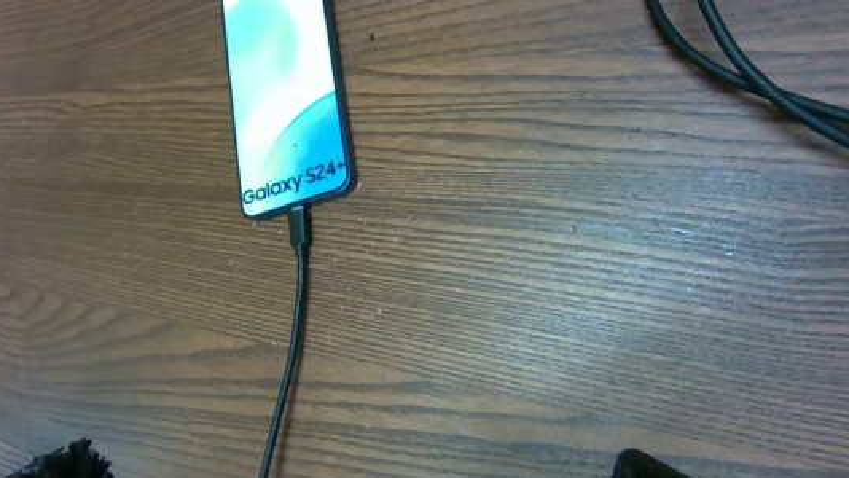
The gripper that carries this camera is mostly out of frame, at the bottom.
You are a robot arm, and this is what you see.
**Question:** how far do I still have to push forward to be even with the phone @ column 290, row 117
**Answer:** 9.4 in

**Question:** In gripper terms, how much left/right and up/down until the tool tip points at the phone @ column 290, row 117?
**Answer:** 1.7 in to the left; 1.4 in up

